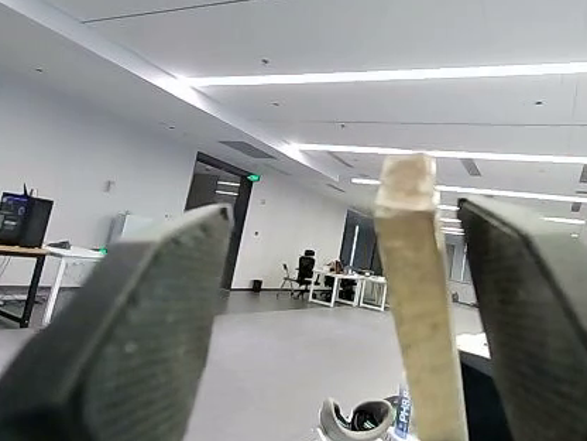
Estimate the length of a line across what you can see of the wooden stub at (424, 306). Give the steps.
Real size ~ 1.4 cm
Edge pixels: (392, 311), (449, 304)
Size in pixels = sqrt((449 - 392)**2 + (311 - 304)**2) = 57 px
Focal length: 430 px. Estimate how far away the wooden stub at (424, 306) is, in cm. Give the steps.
Distance from the camera = focal length * real size / size in pixels = 430 * 1.4 / 57 = 10.6 cm
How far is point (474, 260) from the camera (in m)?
0.09
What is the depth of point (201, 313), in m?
0.09
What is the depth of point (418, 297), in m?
0.10
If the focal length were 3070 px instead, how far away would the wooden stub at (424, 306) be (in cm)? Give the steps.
Distance from the camera = focal length * real size / size in pixels = 3070 * 1.4 / 57 = 75.4 cm
